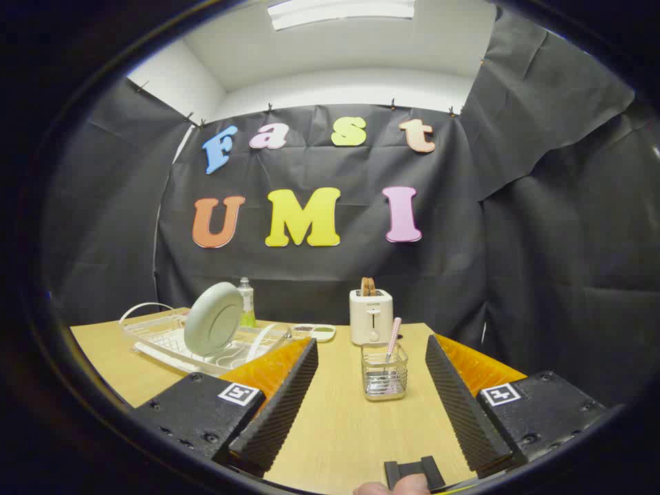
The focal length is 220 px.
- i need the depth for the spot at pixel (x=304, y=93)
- Approx. 119.7 cm
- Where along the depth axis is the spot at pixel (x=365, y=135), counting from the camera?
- Approx. 104.6 cm
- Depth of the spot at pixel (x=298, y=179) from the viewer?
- Approx. 104.0 cm
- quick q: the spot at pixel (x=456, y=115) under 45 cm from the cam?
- Nope
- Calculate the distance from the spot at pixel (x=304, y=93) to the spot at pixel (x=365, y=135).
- Approx. 70.4 cm
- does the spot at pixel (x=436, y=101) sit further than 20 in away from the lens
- Yep
